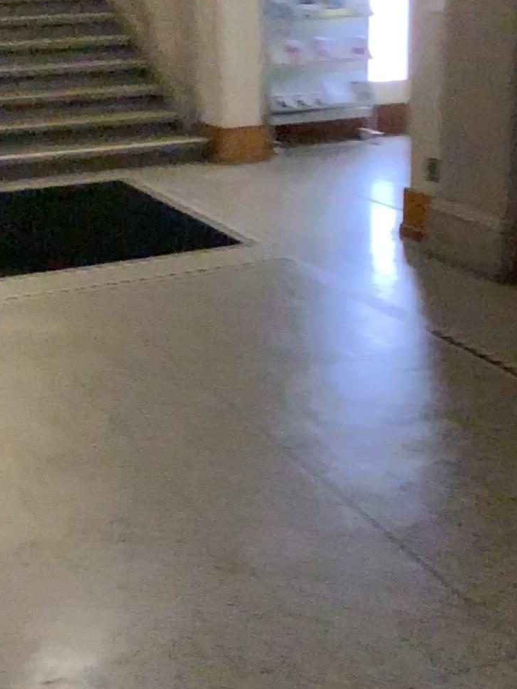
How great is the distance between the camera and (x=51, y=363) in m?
4.28

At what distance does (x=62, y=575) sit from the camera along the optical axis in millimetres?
2827

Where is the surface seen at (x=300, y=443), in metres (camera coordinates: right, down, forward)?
(0.13, 0.31, 3.55)

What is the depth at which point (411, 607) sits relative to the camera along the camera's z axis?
2.66m

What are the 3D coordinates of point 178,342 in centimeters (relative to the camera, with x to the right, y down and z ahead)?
(-32, -1, 447)

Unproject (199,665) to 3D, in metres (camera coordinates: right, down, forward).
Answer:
(-0.13, 0.71, 2.47)

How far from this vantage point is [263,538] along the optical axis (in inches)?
118

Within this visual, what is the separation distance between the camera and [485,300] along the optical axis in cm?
493

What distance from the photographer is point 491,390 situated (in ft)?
12.9

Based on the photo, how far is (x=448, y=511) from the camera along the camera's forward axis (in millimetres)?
3091

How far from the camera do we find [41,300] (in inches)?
197

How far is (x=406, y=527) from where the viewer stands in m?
3.01
